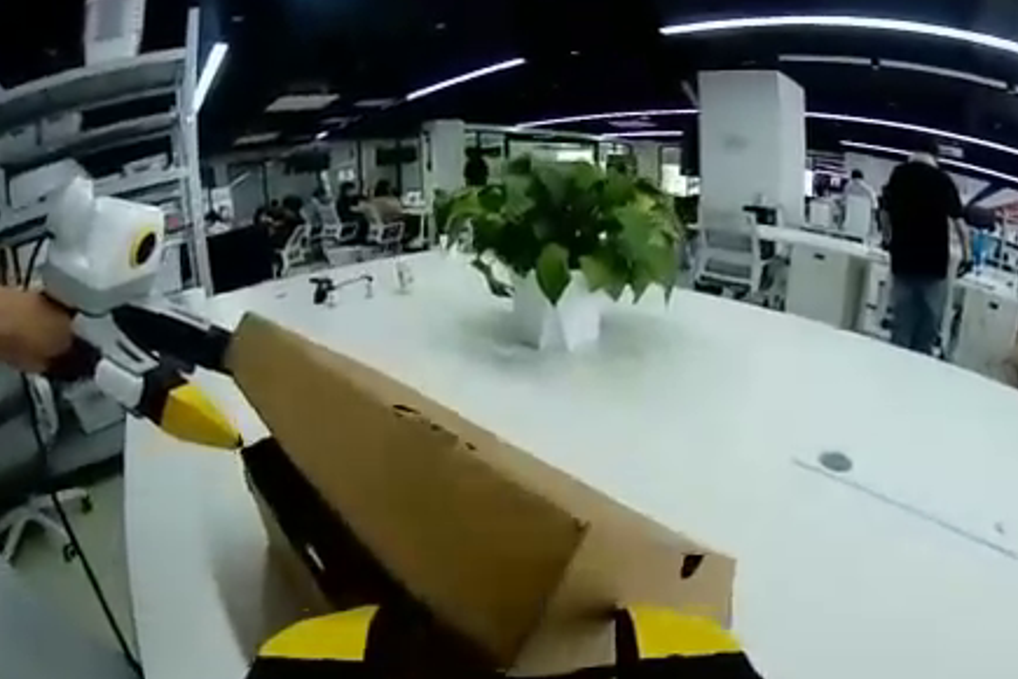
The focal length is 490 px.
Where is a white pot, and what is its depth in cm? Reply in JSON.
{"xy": [572, 324], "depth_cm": 74.0}
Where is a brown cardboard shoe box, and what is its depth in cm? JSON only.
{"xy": [394, 504], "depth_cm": 13.1}
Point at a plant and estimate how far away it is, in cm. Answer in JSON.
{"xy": [555, 218], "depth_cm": 62.8}
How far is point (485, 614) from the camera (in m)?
0.098
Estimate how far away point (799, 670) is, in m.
0.224
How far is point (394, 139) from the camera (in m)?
6.091
